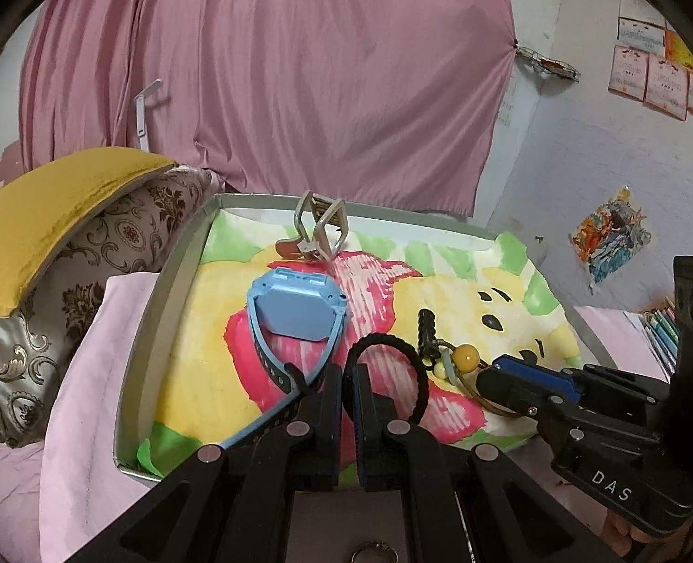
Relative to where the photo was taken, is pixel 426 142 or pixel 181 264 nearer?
pixel 181 264

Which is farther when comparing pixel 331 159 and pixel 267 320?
pixel 331 159

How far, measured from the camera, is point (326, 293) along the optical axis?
0.148 m

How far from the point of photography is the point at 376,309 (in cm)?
20.8

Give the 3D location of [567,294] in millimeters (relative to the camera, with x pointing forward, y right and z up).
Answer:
(923, 917, -36)

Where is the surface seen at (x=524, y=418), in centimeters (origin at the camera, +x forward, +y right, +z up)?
(13.9, 11.3, -8.4)

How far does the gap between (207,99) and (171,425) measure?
121.6cm

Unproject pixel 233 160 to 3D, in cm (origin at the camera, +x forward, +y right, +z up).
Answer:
(107.8, -48.2, 52.5)

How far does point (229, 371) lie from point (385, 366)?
0.091m

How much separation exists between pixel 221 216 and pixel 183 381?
0.170 meters

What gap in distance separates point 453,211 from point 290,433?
56.64 inches

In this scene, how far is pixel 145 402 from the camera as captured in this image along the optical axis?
0.312ft

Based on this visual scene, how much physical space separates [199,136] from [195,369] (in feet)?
3.920

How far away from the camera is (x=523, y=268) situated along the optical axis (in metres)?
0.295

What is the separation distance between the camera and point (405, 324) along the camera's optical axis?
200 mm

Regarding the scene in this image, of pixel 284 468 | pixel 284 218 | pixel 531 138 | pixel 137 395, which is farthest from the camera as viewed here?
pixel 531 138

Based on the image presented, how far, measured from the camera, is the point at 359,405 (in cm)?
8.7

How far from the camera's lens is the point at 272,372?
0.410 ft

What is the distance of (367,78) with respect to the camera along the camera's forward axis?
3.018 ft

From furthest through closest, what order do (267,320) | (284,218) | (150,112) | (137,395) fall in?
(150,112), (284,218), (267,320), (137,395)

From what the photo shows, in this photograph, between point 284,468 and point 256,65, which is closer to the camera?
point 284,468

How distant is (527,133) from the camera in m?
1.100

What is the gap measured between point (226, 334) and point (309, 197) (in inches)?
4.57
